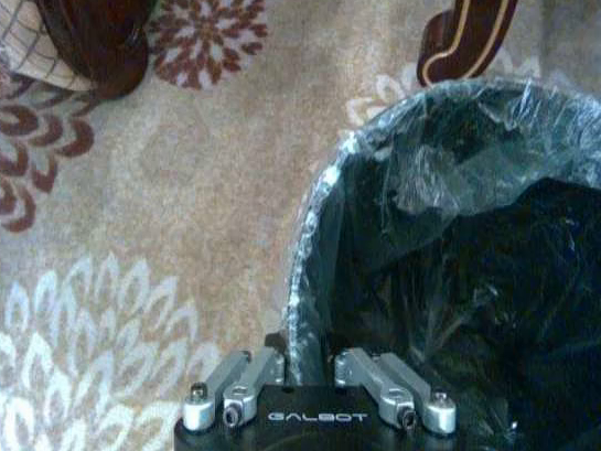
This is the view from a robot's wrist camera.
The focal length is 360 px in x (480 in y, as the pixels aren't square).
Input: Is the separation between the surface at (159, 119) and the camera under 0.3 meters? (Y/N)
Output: N
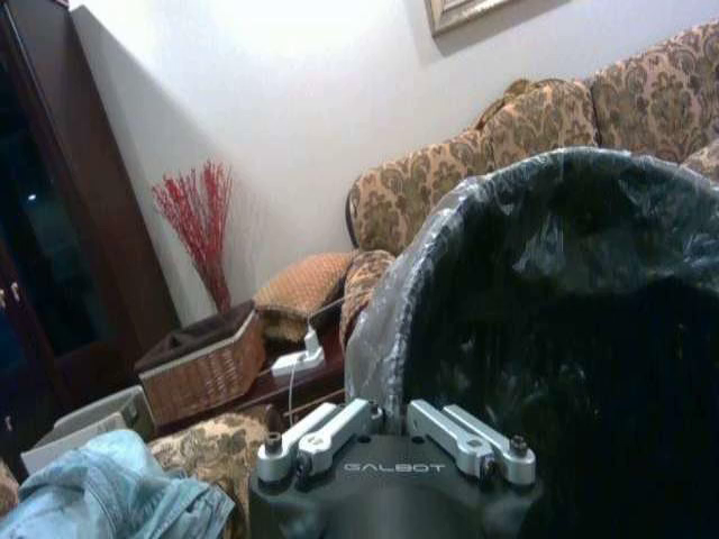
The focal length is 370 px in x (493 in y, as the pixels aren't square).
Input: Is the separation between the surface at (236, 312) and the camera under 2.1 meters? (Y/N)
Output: Y
